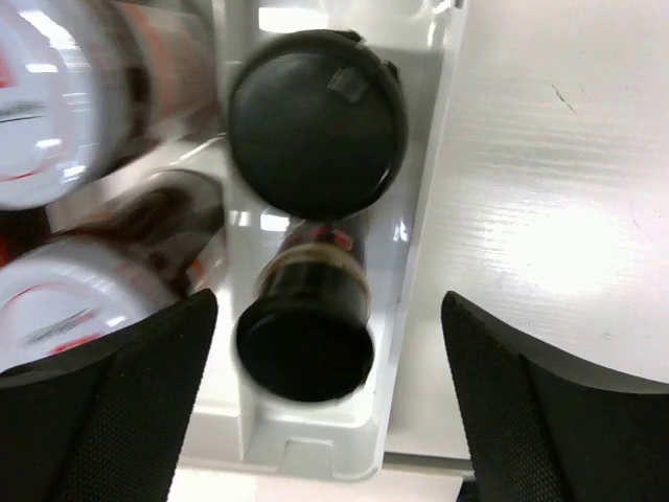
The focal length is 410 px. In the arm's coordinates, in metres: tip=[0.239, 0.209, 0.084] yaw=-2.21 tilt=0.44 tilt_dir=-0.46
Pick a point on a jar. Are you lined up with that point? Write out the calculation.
Jar: at (305, 347)
Going straight down, the gripper lands at: (327, 300)
Error right in the picture: about 0.000 m
Error up in the picture: about 0.014 m, ignoring height (the point only appears below the landing spot because of the viewpoint)
Picture right, in the arm's axes = (cos(yaw), sin(yaw)) = (cos(-2.21), sin(-2.21)) = (-0.597, -0.803)
Picture up, in the arm's axes = (-sin(yaw), cos(yaw)) = (0.803, -0.597)
Move = error right * picture right + error up * picture up = 0.000 * (-0.597, -0.803) + 0.014 * (0.803, -0.597) = (0.011, -0.008) m
Target = tip + move = (0.239, 0.209) + (0.011, -0.008) = (0.250, 0.201) m
Distance to move = sqrt(0.011^2 + (-0.008)^2) = 0.014 m
Lined up (within 0.02 m)? 0.014 < 0.02, so yes
